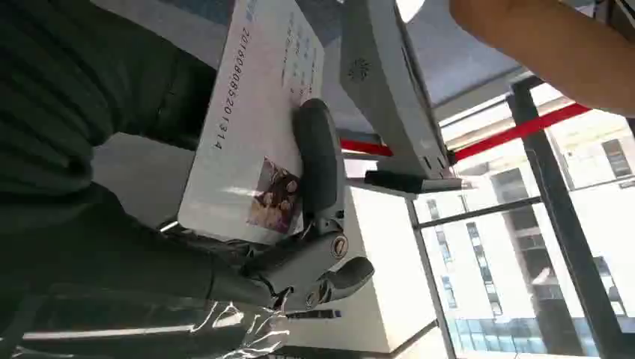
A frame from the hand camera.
If you stretched a string from the point at (404, 63) straight to the point at (376, 96), how long would it be? Tell me briefly.
Just about 0.181m.
What distance separates the point at (371, 29) from the point at (373, 64)? Tell me briefly.
I'd say 0.127m.
Tell me the distance between the camera and the point at (376, 96). Tell me briefly.
Estimated at 1.184m.
what depth is the point at (372, 90) at
Tell me briefly.
Somewhere near 1.199m.
The point at (395, 73) — depth? Tell me briefly.
The point at (395, 73) sits about 1.163m away.
